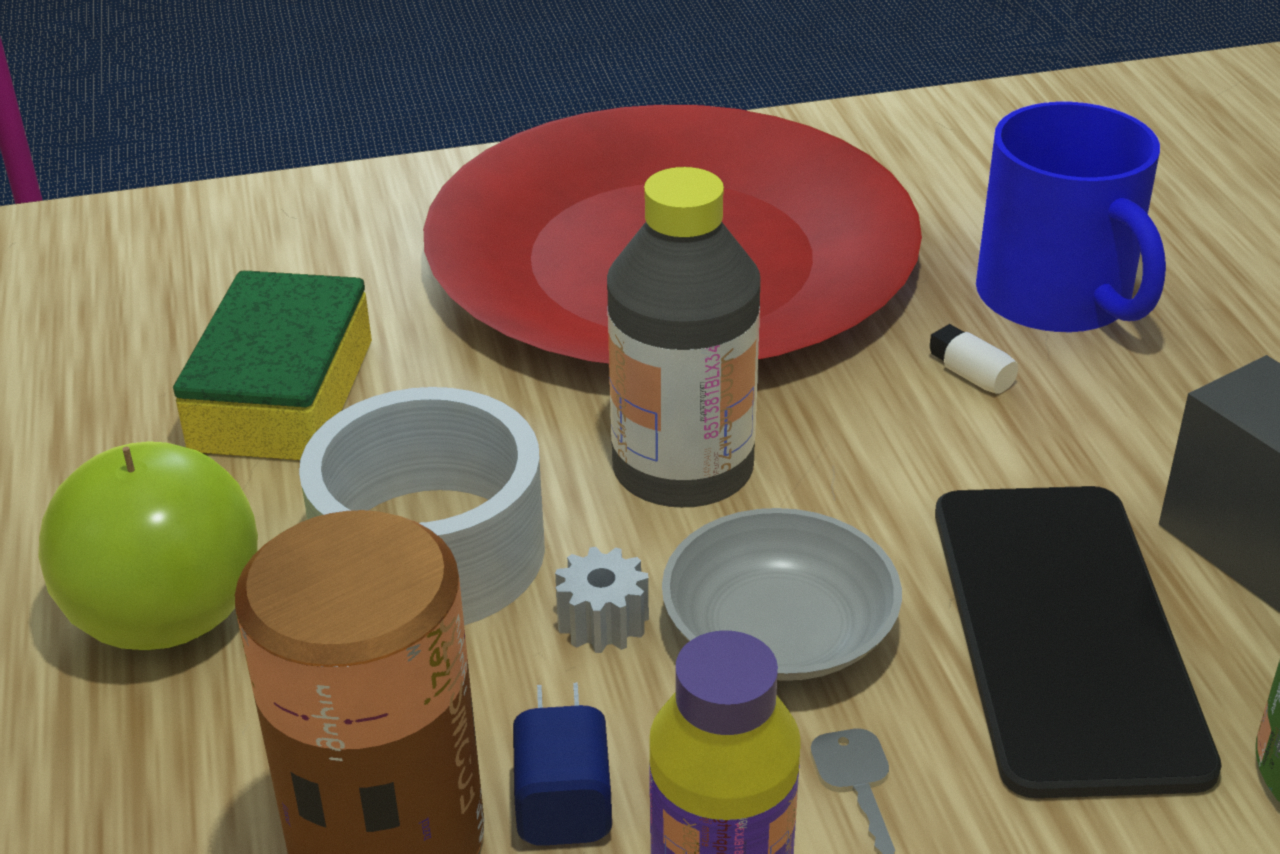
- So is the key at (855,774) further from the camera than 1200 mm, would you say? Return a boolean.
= false
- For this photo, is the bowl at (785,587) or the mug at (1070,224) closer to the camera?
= bowl
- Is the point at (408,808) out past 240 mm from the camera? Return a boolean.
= true
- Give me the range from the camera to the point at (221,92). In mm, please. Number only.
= 2508
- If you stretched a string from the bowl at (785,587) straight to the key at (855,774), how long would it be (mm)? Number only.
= 95
